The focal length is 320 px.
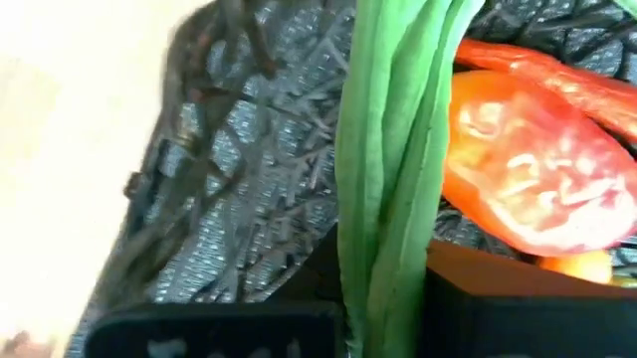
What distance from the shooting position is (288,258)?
19.7 cm

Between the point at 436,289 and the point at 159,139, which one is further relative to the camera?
the point at 159,139

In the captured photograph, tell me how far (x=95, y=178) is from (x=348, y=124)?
0.514 ft

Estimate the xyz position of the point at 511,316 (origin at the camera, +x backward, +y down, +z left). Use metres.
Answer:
(-0.039, 0.017, -0.023)

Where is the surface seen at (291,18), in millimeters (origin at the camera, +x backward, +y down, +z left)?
(-156, -78, 16)

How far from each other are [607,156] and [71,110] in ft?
0.78

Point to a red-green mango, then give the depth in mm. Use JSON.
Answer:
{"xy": [529, 189], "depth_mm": 125}

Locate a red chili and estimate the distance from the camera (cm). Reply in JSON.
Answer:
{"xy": [537, 65], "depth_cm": 14.2}

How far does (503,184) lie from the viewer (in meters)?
0.12

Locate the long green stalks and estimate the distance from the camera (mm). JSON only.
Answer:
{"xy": [388, 149], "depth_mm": 72}

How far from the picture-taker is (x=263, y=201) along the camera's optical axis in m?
0.18

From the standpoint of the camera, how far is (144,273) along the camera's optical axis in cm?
18.6

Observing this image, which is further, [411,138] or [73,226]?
[73,226]

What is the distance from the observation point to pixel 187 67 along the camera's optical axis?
0.518 feet

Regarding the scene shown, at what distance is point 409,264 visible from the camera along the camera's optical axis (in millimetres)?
66

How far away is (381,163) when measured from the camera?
0.07m

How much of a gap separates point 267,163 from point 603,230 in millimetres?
155

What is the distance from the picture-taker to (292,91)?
0.548ft

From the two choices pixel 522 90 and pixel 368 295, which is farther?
pixel 522 90

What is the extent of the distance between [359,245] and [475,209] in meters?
0.08
